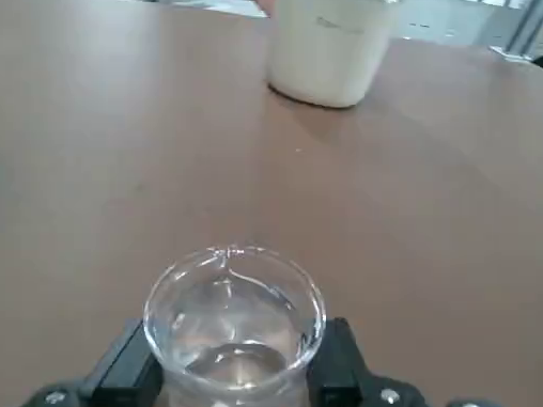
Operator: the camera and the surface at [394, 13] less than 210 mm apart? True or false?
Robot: false
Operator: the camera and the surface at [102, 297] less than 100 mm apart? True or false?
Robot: false
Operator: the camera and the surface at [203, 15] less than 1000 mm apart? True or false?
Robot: true
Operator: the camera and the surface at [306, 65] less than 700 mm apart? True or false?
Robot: true
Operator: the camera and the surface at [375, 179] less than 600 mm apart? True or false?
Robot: true
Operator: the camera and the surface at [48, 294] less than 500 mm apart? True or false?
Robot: true
